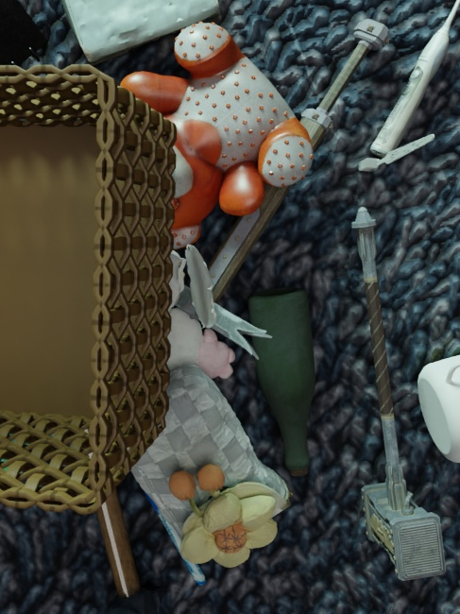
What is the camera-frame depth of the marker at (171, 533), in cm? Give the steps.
Opposite edges: (148, 492), (202, 585)
True size across the view ≈ 10.2 cm
Size in pixels = √((202 - 148)² + (585 - 492)²) = 108 px
Focal length ≈ 870 px
Depth = focal length × true size / size in pixels = 870 × 10.2 / 108 = 82.2 cm
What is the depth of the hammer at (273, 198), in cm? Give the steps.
Opposite edges: (360, 20), (234, 341)
True size across the view ≈ 31.0 cm
Size in pixels = √((360 - 234)² + (341 - 20)²) = 345 px
Depth = focal length × true size / size in pixels = 870 × 31.0 / 345 = 78.2 cm
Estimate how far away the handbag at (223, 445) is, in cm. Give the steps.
Opposite edges: (176, 367), (279, 511)
True size across the view ≈ 15.7 cm
Size in pixels = √((279 - 176)² + (511 - 367)²) = 177 px
Depth = focal length × true size / size in pixels = 870 × 15.7 / 177 = 77.2 cm
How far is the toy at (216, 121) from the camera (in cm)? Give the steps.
Opposite edges: (176, 37), (261, 204)
True size across the view ≈ 16.2 cm
Size in pixels = √((261 - 176)² + (204 - 37)²) = 187 px
Depth = focal length × true size / size in pixels = 870 × 16.2 / 187 = 75.4 cm
